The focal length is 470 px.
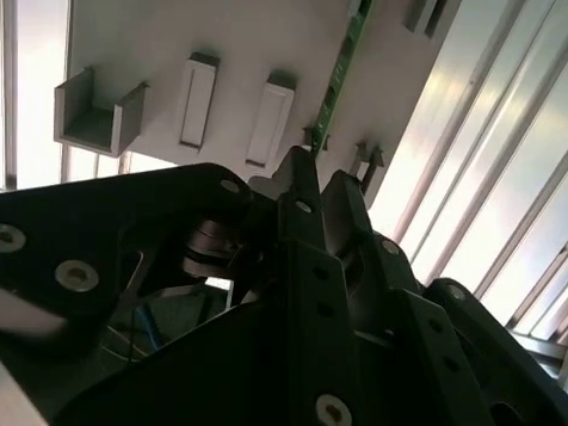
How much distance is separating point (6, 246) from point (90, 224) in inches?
0.57

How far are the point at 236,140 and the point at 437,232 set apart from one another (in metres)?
0.156

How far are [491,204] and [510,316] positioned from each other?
110 millimetres

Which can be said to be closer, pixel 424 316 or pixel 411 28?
pixel 424 316

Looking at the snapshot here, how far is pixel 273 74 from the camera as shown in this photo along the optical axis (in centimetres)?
27.9

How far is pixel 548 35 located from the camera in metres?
0.263

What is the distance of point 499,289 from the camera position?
0.361 metres

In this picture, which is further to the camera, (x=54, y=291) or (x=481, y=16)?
(x=481, y=16)

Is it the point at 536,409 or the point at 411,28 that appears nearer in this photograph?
the point at 536,409

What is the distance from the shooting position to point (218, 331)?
0.080 m

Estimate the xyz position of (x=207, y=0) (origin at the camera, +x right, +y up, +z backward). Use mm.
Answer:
(-43, 118, -260)

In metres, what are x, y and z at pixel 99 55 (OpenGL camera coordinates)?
(-0.111, 0.094, -0.282)

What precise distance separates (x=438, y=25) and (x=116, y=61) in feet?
0.607

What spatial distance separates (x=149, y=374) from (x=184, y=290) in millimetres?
43

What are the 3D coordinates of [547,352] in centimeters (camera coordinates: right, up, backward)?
(21.7, -11.5, -38.6)

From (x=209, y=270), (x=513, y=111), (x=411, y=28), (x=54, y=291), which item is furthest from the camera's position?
(x=513, y=111)

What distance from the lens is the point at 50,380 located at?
0.225ft

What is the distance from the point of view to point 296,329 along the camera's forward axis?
0.077 meters

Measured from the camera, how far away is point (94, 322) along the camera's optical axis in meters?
0.070

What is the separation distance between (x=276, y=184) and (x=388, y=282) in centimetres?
4.7

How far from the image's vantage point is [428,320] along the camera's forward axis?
0.309 ft

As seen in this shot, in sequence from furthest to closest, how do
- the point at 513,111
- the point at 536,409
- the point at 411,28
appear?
1. the point at 513,111
2. the point at 411,28
3. the point at 536,409

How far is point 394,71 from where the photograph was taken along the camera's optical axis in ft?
0.896
